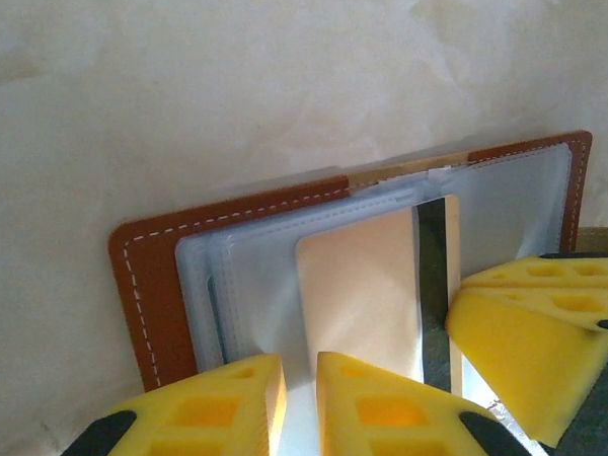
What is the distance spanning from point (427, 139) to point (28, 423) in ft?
0.390

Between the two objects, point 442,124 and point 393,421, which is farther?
point 442,124

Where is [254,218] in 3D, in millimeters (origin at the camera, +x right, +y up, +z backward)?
(-11, 2, -87)

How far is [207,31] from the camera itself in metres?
0.080

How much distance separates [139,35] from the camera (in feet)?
0.242

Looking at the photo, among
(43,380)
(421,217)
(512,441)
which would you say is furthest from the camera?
(421,217)

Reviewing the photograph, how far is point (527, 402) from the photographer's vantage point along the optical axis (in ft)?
0.325

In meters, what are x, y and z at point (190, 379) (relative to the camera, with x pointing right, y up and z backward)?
(-0.022, -0.029, -0.075)

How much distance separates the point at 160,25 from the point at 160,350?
2.57 inches

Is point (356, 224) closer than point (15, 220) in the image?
No

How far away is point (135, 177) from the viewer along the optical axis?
3.12 inches

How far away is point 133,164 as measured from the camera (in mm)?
79

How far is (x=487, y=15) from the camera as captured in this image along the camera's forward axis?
117 millimetres

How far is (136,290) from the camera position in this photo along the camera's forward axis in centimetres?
7.9

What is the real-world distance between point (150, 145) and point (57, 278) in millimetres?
32

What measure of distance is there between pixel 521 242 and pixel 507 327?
1.68 inches

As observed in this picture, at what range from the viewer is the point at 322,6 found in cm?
9.1
